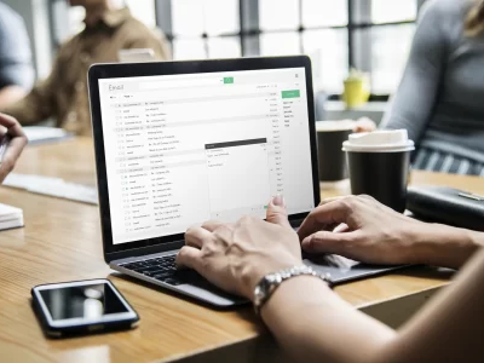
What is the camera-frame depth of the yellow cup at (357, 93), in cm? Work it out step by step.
Opposite edges: (354, 77), (354, 108)
Actual size parallel to the image plane ≈ 13.4 cm
Apparent size = 108 − 77 = 31 px
Focal length ≈ 760 px
Depth = focal length × actual size ÷ apparent size = 760 × 13.4 ÷ 31 = 328.5 cm
